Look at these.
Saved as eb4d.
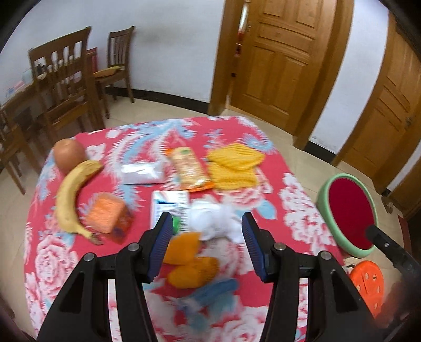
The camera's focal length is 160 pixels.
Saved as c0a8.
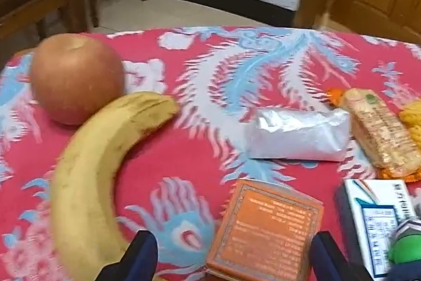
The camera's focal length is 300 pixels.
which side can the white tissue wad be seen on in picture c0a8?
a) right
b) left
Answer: a
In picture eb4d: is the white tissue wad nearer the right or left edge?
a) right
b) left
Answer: b
